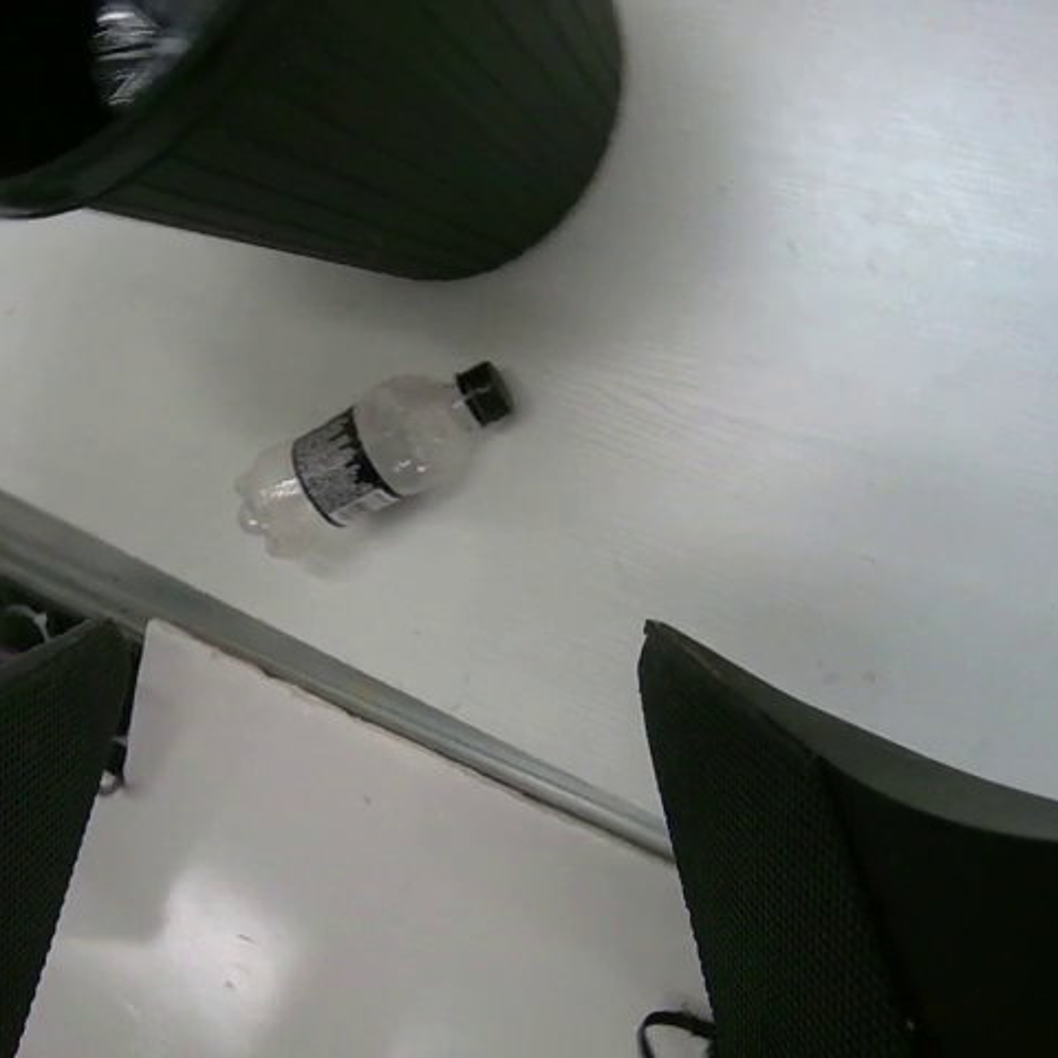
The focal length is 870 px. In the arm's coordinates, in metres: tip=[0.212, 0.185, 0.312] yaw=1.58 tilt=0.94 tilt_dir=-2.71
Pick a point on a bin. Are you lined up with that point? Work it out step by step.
Bin: at (404, 137)
Where the gripper would land if lowered straight down: (717, 545)
Offset right in the picture ≈ -0.067 m
Offset up in the picture ≈ 0.139 m
Picture right, in the arm's axes = (cos(yaw), sin(yaw)) = (cos(1.58), sin(1.58)) = (-0.009, 1.000)
Picture up, in the arm's axes = (-sin(yaw), cos(yaw)) = (-1.000, -0.009)
Move = offset right × picture right + offset up × picture up = -0.067 × (-0.009, 1.000) + 0.139 × (-1.000, -0.009) = (-0.138, -0.068) m
Target = tip + move = (0.212, 0.185) + (-0.138, -0.068) = (0.074, 0.117) m
Length of the move = √((-0.138)² + (-0.068)²) = 0.154 m
Lined up (within 0.02 m)? 0.154 ≥ 0.02, so no
